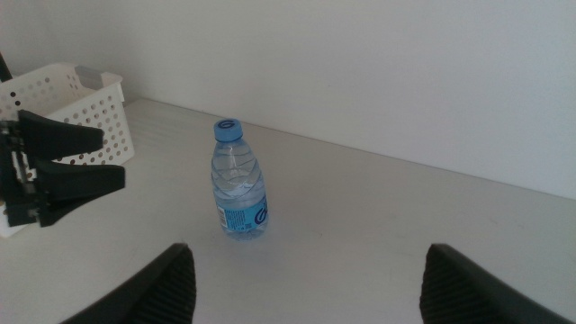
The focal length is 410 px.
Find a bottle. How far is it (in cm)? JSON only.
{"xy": [240, 184], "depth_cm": 48.3}
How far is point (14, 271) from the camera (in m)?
0.518
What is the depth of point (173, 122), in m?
0.838
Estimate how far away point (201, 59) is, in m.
0.759
